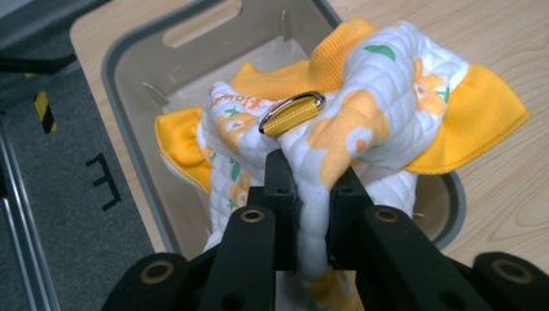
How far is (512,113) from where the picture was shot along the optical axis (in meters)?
0.108

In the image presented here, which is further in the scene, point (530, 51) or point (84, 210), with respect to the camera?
point (84, 210)

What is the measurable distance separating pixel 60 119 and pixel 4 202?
1.072ft

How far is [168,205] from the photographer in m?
0.218

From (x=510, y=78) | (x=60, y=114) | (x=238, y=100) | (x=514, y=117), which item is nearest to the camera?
(x=514, y=117)

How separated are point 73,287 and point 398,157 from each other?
3.655 ft

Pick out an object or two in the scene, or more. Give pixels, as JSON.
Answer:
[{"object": "metal ring", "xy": [295, 97]}]

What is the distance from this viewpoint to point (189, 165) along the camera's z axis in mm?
188

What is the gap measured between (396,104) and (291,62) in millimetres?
240

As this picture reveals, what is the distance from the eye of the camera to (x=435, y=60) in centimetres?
12.8

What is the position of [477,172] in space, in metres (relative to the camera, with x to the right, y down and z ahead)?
(0.194, 0.017, 0.267)

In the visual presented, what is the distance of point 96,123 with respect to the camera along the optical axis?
3.288 ft

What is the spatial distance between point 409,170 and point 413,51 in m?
0.051

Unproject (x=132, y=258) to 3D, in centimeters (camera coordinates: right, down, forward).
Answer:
(-44.5, 32.2, 87.4)

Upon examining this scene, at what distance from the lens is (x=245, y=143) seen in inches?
4.42

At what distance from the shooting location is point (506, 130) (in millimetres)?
109

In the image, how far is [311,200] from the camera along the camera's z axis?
82 millimetres

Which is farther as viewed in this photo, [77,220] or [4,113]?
[4,113]
